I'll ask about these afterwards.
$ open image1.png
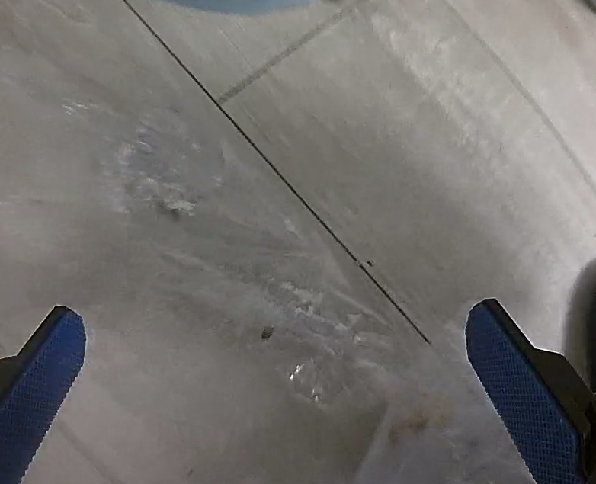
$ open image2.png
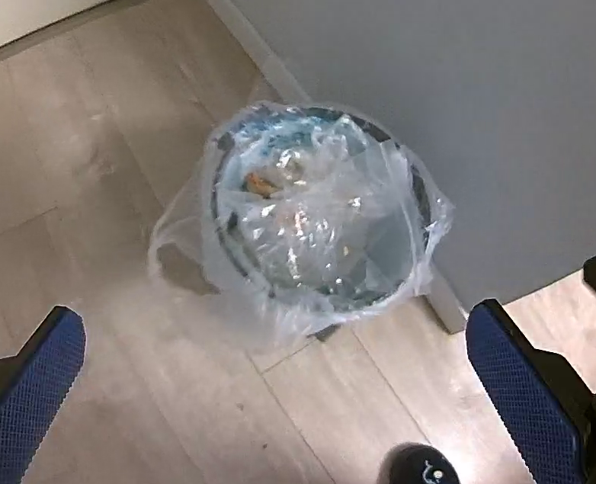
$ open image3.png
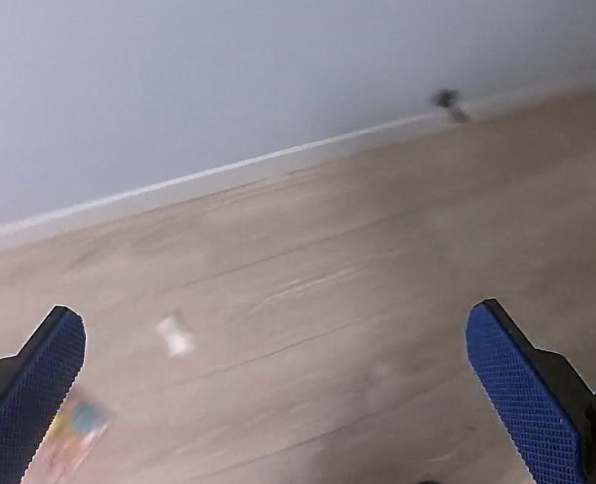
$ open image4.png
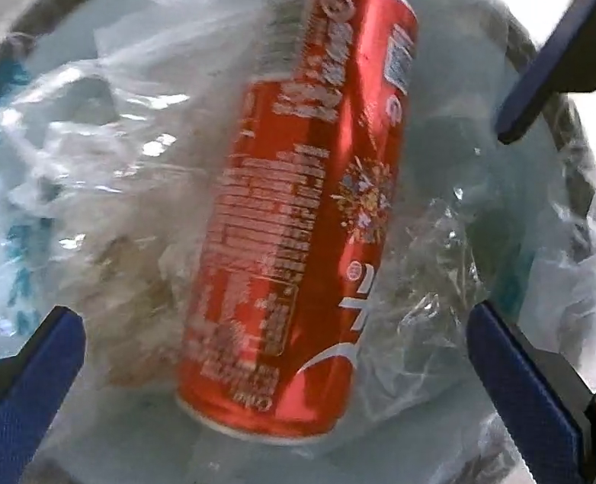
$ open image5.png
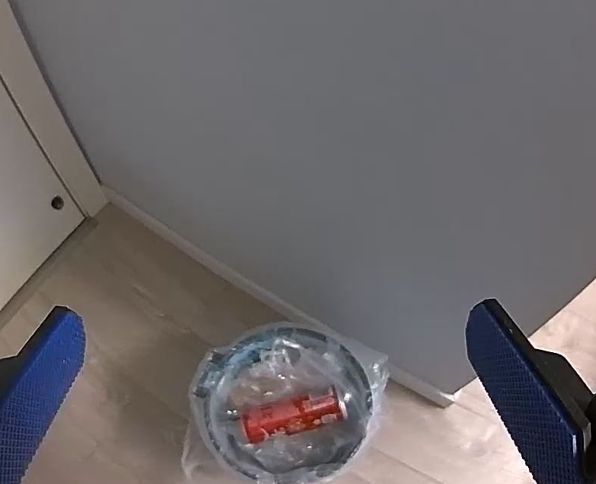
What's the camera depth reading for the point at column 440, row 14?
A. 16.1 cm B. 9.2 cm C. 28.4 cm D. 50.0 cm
C
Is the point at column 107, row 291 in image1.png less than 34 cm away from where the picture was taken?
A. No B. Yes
B
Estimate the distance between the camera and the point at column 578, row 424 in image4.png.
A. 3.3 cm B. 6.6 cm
B
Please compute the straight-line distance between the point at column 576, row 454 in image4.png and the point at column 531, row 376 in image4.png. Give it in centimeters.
2.1 cm
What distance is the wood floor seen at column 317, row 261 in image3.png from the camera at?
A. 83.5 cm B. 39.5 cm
A
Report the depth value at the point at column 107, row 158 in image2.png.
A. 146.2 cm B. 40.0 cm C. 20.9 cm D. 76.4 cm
D
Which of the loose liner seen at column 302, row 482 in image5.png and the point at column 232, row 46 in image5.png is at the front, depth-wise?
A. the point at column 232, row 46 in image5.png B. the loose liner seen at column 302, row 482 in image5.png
A
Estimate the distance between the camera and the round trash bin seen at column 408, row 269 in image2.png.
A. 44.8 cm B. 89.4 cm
A
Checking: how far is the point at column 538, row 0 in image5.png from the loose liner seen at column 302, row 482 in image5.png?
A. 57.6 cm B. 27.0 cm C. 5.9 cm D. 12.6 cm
A
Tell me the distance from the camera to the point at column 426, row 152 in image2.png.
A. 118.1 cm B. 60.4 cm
B
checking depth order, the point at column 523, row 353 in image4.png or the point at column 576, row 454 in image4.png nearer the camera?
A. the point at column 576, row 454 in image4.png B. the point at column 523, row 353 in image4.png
A
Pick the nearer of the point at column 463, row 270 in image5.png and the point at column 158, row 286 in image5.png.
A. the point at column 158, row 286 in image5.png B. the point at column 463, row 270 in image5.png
B
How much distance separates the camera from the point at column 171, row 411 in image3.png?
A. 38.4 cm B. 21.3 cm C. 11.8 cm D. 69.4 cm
D
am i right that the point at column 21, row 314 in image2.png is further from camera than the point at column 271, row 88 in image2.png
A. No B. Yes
A
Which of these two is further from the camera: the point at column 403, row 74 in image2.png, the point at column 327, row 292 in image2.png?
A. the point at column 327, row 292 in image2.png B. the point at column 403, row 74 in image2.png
B
